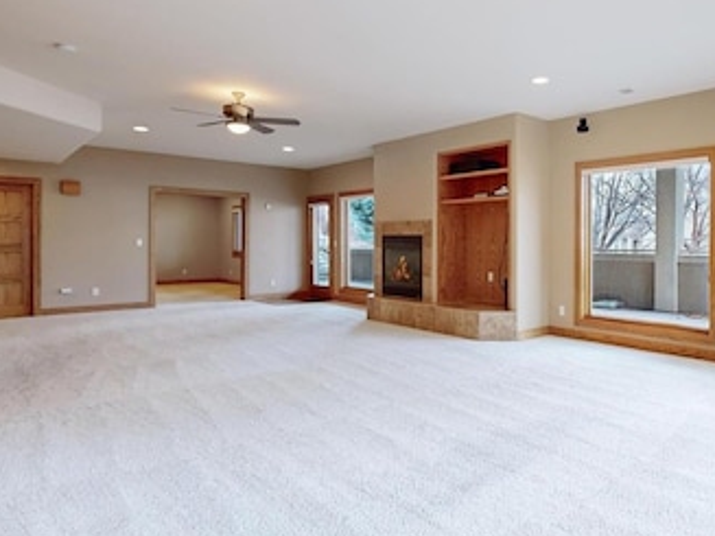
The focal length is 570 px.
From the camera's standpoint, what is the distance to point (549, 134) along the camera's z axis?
635 centimetres

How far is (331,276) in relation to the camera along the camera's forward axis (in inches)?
416

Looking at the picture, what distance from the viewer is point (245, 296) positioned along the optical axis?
10.5 meters

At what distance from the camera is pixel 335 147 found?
8.75 meters

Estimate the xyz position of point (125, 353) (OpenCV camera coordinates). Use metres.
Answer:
(-2.09, 0.83, 5.92)

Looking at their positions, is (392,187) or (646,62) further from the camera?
(392,187)

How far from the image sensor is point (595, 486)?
230cm

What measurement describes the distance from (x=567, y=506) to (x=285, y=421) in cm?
185

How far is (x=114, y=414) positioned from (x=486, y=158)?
4781 millimetres

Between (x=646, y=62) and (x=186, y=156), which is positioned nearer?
(x=646, y=62)

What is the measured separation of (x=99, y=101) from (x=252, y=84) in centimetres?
187

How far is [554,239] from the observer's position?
20.5 ft

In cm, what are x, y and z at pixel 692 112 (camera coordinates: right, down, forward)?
(314, -147, 493)

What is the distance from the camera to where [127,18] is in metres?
4.15

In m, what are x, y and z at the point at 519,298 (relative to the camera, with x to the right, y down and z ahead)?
(1.80, 0.34, 6.07)

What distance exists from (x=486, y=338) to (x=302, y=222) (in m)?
5.74

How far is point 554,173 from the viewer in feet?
20.6

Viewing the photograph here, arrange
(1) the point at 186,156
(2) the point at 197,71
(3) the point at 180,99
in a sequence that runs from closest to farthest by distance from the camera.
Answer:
1. (2) the point at 197,71
2. (3) the point at 180,99
3. (1) the point at 186,156

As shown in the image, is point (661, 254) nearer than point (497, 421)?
No

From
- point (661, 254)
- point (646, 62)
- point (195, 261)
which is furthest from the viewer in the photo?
point (195, 261)

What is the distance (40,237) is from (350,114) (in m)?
5.03

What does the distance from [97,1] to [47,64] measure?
5.57 feet

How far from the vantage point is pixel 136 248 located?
31.8 feet
